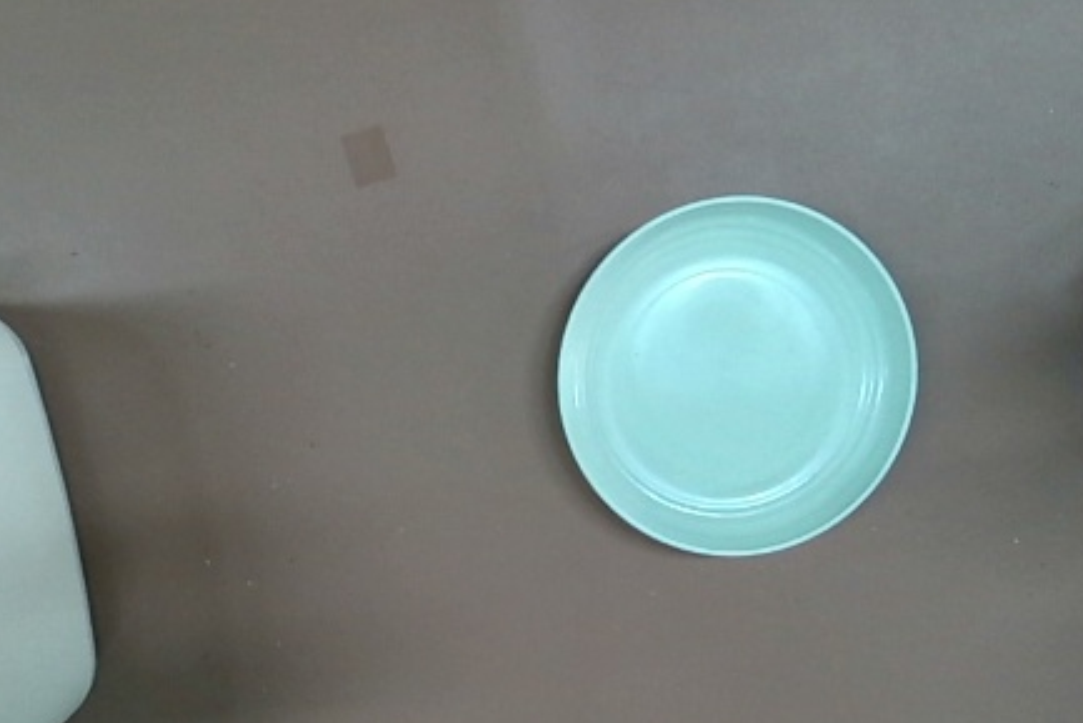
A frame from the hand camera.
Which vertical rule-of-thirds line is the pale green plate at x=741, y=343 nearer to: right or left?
Right.
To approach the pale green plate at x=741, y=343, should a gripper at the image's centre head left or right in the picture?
Right.
